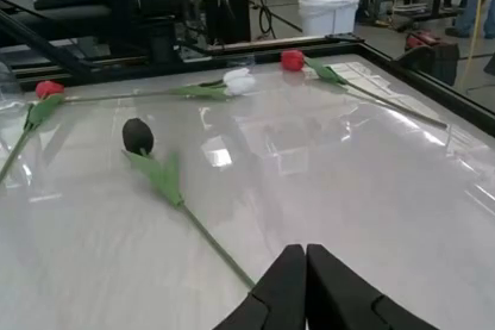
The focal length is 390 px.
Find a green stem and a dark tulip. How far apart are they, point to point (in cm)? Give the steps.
Green stem: at (27, 134), depth ≈ 48.7 cm
Dark tulip: at (136, 131), depth ≈ 41.2 cm
Gap across the image ≈ 16.6 cm
Depth gap = 48.7 - 41.2 = 7.5 cm
Distance = √(gap across the image² + depth gap²) = √(16.6² + 7.5²) = 18.2 cm
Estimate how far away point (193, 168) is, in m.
0.404
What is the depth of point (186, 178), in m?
0.390
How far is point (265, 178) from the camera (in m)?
0.384
